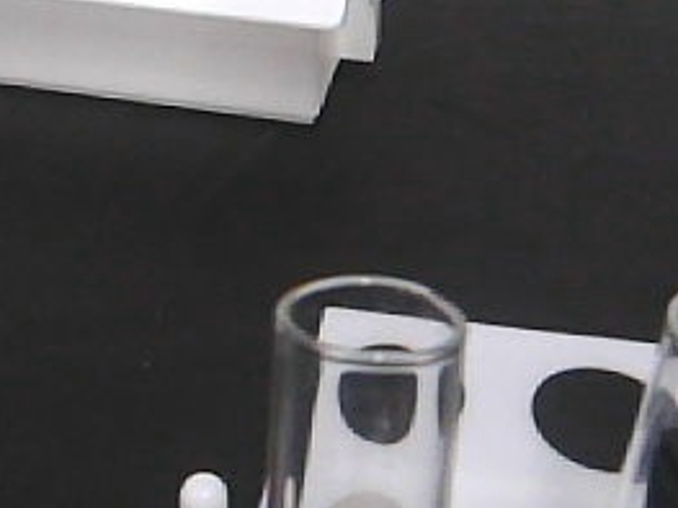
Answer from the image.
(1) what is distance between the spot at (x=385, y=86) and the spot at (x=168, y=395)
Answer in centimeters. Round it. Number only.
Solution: 16
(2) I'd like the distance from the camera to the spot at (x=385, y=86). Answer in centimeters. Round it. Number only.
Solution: 46
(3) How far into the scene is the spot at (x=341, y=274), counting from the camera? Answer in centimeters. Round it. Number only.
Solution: 38
